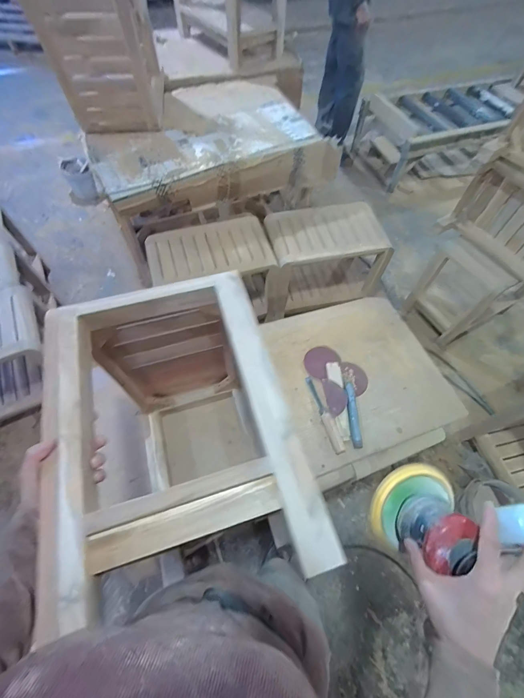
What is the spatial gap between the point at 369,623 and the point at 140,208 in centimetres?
167.7

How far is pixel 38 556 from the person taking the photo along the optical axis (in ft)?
1.062

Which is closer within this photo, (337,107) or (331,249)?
(331,249)

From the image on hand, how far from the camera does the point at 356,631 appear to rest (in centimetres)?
103.6

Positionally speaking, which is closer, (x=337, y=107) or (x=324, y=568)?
(x=324, y=568)

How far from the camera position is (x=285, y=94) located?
5.013 ft

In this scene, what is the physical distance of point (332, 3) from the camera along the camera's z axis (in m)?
1.889

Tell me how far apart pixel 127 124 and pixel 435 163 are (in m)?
2.185

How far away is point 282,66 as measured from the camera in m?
1.451

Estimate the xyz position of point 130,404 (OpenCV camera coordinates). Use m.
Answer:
(-0.392, 0.167, 0.923)

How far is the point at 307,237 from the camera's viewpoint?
1.300 meters

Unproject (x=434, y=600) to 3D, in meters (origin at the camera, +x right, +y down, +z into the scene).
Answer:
(0.173, 0.254, 0.311)

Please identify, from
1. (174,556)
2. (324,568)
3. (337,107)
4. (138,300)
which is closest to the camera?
(324,568)

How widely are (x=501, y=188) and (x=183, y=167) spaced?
1191 millimetres

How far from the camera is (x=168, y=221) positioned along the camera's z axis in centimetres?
195.8

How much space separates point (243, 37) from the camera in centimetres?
143.0

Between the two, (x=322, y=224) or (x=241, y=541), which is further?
(x=322, y=224)

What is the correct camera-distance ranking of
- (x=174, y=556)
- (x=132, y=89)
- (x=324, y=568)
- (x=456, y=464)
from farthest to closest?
(x=456, y=464) > (x=132, y=89) > (x=174, y=556) > (x=324, y=568)

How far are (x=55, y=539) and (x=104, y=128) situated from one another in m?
1.399

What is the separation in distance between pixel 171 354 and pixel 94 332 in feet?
0.708

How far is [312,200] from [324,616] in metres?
2.138

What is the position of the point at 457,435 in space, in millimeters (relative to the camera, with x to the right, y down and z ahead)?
(847, 375, 1336)

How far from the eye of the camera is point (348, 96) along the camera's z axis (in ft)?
6.825
